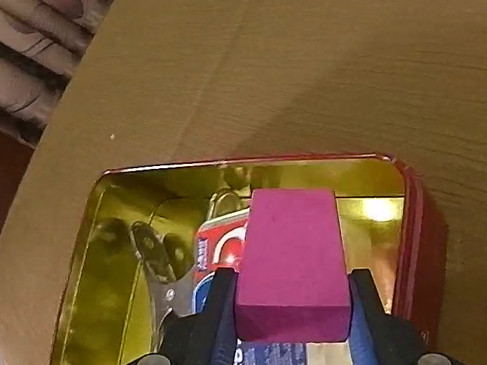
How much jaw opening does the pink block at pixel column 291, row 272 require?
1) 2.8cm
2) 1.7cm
1)
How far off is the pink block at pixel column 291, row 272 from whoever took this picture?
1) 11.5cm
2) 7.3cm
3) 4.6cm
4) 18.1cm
1)
